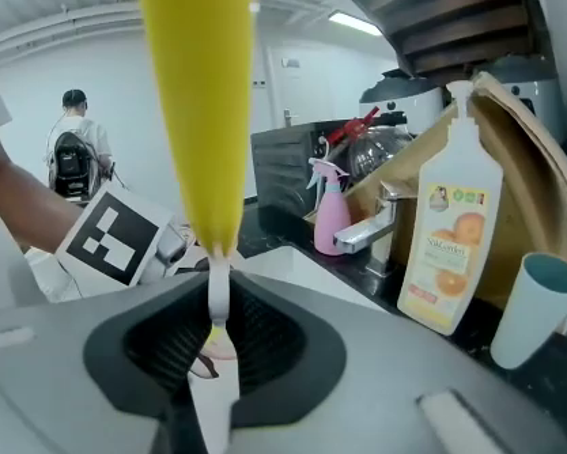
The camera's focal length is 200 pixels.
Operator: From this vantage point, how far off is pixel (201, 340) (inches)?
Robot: It's roughly 4.0 inches from the lens.
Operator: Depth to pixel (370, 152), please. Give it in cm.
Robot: Somewhere near 62.3 centimetres.
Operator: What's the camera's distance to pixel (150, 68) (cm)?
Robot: Its depth is about 142.8 centimetres.
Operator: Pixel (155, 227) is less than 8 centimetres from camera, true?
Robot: no
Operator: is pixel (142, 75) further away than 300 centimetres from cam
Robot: no
